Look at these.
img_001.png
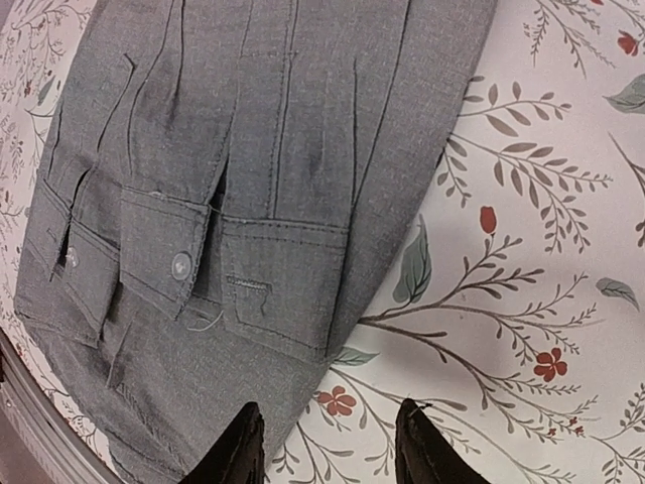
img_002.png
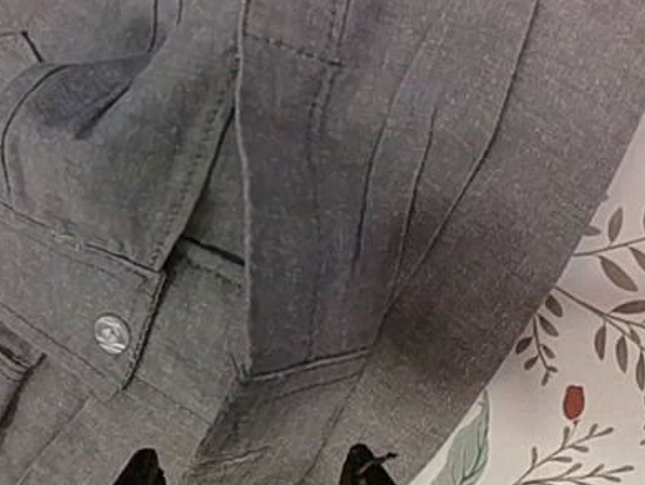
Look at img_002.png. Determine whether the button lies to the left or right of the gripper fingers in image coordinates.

left

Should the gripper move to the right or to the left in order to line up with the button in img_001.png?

left

